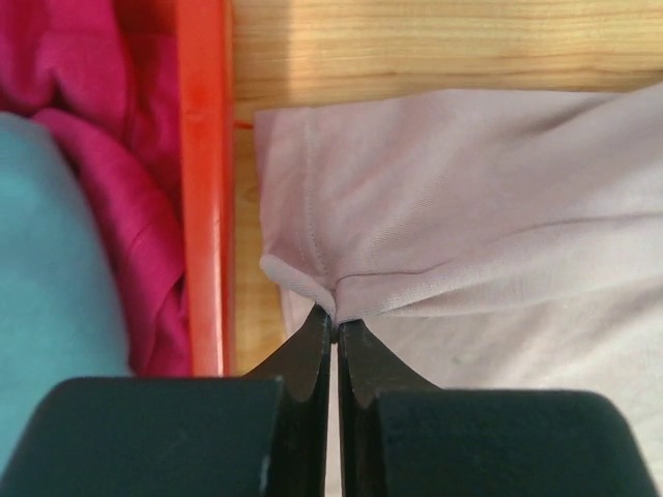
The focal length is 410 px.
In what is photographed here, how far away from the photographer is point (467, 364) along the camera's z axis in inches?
8.69

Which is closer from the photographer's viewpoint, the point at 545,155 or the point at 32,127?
the point at 32,127

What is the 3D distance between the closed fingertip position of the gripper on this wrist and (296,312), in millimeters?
71

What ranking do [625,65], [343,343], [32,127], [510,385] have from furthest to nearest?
1. [510,385]
2. [625,65]
3. [32,127]
4. [343,343]

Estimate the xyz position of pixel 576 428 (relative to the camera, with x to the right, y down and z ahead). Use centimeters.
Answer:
(1.9, 1.4, 3.1)

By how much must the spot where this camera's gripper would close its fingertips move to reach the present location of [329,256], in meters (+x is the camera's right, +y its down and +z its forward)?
(-0.003, -0.018, 0.025)

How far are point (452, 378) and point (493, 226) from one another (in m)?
0.091

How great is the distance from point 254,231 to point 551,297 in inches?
5.95

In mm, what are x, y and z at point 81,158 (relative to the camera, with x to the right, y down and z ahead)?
(-89, -32, 139)

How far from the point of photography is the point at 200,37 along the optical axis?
116 millimetres

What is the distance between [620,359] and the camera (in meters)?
0.217

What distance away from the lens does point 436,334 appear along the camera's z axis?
0.218 metres

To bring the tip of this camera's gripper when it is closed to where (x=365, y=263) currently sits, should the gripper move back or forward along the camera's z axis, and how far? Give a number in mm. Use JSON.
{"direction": "forward", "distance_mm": 24}

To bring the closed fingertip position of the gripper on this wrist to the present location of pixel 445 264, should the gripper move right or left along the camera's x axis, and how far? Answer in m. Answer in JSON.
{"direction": "right", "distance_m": 0.049}

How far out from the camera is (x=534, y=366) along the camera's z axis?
21.9 centimetres

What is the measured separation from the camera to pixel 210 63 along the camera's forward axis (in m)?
0.119

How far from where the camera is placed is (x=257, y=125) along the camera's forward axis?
0.640 feet

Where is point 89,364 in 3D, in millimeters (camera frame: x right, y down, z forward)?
(-74, 34, 118)

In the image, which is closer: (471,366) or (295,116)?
(295,116)

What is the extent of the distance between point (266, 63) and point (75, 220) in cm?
11.3

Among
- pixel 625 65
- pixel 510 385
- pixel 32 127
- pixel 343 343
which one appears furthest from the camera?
pixel 510 385

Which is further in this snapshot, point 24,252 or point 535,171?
point 535,171

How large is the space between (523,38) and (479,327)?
0.467 ft

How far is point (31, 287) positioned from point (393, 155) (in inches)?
5.66

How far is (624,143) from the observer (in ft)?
0.605

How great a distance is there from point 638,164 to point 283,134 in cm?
16.4

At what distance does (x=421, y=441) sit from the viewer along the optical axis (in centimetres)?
3.1
